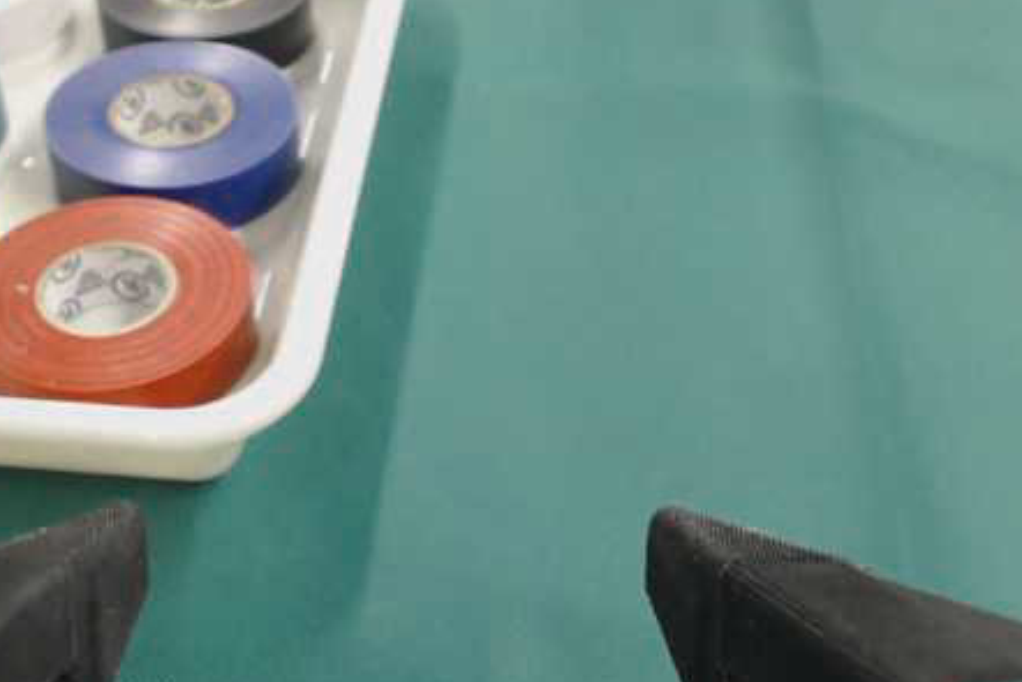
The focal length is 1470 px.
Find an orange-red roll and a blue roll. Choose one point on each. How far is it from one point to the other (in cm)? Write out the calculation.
Orange-red roll: pixel (114, 304), depth ≈ 38.2 cm
Blue roll: pixel (181, 121), depth ≈ 43.1 cm
Gap across the image ≈ 6.1 cm
Depth gap = 43.1 - 38.2 = 4.9 cm
Distance = sqrt(gap across the image^2 + depth gap^2) = sqrt(6.1^2 + 4.9^2) = 7.8 cm
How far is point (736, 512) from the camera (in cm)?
34.7
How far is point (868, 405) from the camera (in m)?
0.370
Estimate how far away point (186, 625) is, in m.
0.329
